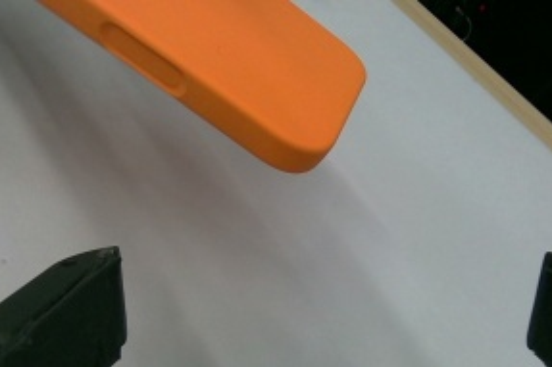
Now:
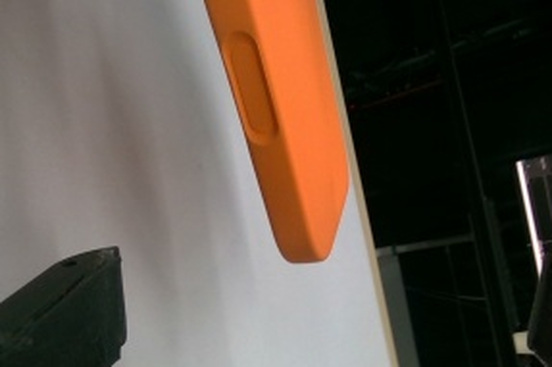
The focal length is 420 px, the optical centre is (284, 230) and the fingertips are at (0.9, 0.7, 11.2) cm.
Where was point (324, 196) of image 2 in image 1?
[298, 96]
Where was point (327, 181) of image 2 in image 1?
[304, 83]
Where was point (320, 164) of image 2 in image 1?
[280, 70]
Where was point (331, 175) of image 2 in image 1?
[311, 75]
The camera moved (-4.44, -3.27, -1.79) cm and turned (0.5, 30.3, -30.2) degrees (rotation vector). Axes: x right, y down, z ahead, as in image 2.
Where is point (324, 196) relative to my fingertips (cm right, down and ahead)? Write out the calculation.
Match in image 1: (298, 96)
Lens distortion: small
With the camera's turn undone = (298, 96) rotated by (-0.5, -30.3, 30.2) degrees = (145, 55)
Disparity in x = 145 - 324 = -179 px
Pixels from centre = 145 - 284 = -139 px
Depth = (focal length * move right - pixels from centre * move ahead) / disparity = (420 * (-4.44) - (-139) * (-1.79)) / (-179) = (-1864.8 - 248.81) / (-179) = -2113.61 / (-179) = 11.8 cm
Right of the camera = (x - centre x) * depth / focal length = (324 - 284) * 11.8 / 420 = 1.1 cm
Down from the camera = (y - centre y) * depth / focal length = (196 - 230) * 11.8 / 420 = -1.0 cm
Offset = (right, down, depth) - fingertips = (1.1, -1.0, 11.8) - (0.9, 0.7, 11.2) = (0.2, -1.7, 0.6) cm
Is that point where the fingertips would close? maybe
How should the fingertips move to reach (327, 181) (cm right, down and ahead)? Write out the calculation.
Match in image 1: (304, 83)
Lens distortion: small
With the camera's turn undone = (304, 83) rotated by (-0.5, -30.3, 30.2) degrees = (158, 48)
Disparity in x = 158 - 327 = -169 px
Pixels from centre = 158 - 284 = -126 px
Depth = (focal length * move right - pixels from centre * move ahead) / disparity = (420 * (-4.44) - (-126) * (-1.79)) / (-169) = (-1864.8 - 225.54) / (-169) = -2090.34 / (-169) = 12.4 cm
Right of the camera = (x - centre x) * depth / focal length = (327 - 284) * 12.4 / 420 = 1.3 cm
Down from the camera = (y - centre y) * depth / focal length = (181 - 230) * 12.4 / 420 = -1.4 cm
Offset = (right, down, depth) - fingertips = (1.3, -1.4, 12.4) - (0.9, 0.7, 11.2) = (0.4, -2.1, 1.2) cm
Is that point where the fingertips would close? no
